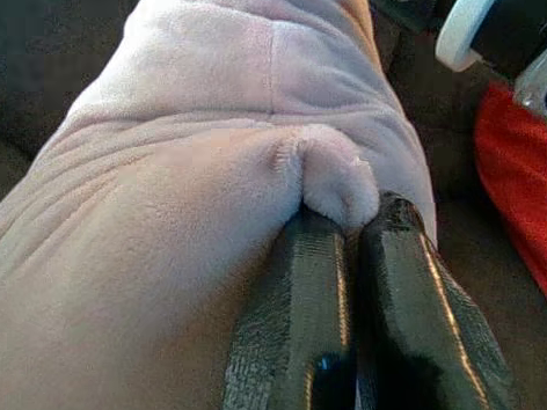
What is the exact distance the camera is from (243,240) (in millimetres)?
80

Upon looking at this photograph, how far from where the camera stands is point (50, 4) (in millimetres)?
451

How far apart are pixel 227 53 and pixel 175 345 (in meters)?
0.095

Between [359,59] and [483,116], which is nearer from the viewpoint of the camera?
[359,59]

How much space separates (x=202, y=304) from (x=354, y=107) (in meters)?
0.087

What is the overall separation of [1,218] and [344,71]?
0.113m

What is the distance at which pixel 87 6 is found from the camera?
0.466 meters

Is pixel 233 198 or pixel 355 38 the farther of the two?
pixel 355 38

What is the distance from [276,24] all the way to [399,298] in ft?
0.375

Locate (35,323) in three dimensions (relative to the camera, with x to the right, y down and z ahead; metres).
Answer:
(-0.044, 0.022, 0.091)

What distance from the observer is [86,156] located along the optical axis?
0.431 feet

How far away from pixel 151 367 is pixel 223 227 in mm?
26

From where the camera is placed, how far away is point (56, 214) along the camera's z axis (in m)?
0.113

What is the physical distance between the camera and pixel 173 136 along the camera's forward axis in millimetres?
127

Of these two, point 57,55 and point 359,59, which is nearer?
point 359,59

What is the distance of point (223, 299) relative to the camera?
80mm

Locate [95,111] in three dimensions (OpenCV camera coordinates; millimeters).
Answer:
(-54, -29, 145)

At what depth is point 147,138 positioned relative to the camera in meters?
0.130

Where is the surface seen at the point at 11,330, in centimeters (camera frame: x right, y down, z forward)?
(-5.0, 2.4, 9.4)

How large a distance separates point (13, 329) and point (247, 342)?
57 millimetres

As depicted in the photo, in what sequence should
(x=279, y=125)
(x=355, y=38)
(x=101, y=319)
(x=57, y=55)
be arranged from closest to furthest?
(x=101, y=319) < (x=279, y=125) < (x=355, y=38) < (x=57, y=55)

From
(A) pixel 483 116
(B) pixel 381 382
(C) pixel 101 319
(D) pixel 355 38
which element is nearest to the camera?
(B) pixel 381 382

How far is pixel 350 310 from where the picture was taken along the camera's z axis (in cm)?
6.4
